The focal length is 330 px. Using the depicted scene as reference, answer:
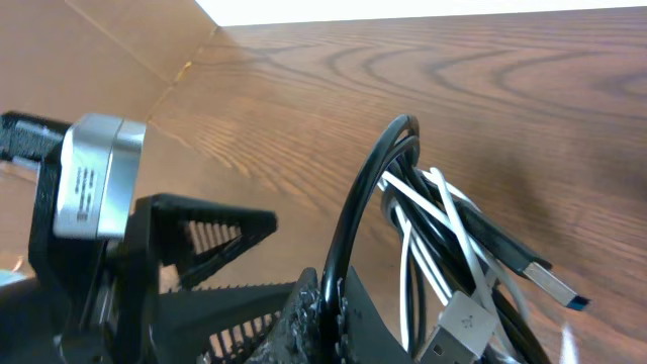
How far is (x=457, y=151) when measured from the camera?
0.377 metres

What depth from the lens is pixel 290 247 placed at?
1.436 feet

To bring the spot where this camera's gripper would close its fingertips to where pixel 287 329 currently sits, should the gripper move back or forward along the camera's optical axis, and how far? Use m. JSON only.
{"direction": "back", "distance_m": 0.033}

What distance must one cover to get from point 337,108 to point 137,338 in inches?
17.28

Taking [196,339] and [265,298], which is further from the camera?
[265,298]

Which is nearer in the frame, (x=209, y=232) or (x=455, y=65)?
(x=209, y=232)

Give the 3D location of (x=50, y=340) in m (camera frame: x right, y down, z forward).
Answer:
(-0.108, 0.064, 0.130)

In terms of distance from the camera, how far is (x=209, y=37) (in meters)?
0.930

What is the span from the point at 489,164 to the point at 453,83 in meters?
0.131

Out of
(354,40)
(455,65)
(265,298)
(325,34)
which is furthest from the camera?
(325,34)

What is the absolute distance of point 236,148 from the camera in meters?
0.607

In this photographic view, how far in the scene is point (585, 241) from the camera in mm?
278

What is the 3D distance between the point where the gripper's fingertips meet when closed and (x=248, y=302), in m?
0.056

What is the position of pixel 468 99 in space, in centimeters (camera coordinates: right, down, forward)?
(18.2, -10.0, 40.1)

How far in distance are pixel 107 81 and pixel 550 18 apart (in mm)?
907

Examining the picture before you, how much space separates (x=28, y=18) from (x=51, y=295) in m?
0.826

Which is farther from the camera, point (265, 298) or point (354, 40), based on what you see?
point (354, 40)

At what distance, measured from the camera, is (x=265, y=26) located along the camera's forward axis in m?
0.780

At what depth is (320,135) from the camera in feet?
1.658

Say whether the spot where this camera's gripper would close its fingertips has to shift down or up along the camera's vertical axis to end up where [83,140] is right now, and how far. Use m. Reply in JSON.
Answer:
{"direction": "up", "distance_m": 0.049}

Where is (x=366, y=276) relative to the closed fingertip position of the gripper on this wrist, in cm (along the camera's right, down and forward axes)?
(5.1, 7.2, 27.0)

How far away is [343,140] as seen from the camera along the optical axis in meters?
0.478

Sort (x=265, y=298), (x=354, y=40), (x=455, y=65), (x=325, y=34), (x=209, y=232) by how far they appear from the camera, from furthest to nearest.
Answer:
(x=325, y=34) > (x=354, y=40) > (x=455, y=65) > (x=209, y=232) > (x=265, y=298)

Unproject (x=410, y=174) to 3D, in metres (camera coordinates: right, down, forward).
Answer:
(0.039, -0.003, 0.141)

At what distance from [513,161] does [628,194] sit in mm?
94

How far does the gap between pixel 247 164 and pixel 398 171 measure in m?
0.456

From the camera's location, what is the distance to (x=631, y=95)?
311mm
